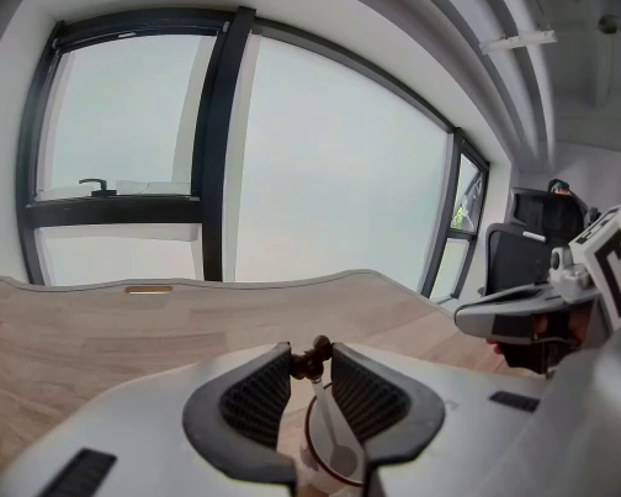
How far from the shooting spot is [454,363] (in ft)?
0.785

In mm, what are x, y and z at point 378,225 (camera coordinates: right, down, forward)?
(435, -150, 1142)

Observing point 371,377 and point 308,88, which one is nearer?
point 371,377

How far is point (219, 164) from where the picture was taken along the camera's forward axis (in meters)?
0.600

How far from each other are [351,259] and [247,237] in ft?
2.068

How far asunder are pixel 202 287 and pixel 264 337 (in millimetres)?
221

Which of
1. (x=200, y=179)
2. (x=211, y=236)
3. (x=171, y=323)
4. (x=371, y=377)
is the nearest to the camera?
(x=371, y=377)

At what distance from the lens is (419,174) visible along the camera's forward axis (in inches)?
47.06

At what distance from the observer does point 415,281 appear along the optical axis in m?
1.536

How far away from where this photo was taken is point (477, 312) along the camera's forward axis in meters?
0.136

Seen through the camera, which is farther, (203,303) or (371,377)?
(203,303)

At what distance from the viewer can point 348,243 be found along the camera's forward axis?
1.074m

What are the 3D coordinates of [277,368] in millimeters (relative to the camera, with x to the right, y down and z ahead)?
(-16, 58, 79)

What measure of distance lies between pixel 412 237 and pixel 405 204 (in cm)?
28.5

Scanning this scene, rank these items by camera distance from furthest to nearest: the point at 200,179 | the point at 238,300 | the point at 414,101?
1. the point at 414,101
2. the point at 200,179
3. the point at 238,300

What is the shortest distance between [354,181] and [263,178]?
49.3cm

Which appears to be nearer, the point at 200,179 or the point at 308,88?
the point at 200,179

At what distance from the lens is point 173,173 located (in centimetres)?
61.8

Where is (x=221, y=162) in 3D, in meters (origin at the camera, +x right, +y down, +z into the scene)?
(-0.320, -0.312, 0.599)

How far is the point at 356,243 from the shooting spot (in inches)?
43.49

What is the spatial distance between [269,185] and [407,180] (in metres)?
0.934

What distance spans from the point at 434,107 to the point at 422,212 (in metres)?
0.802

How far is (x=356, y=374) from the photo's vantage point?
73mm
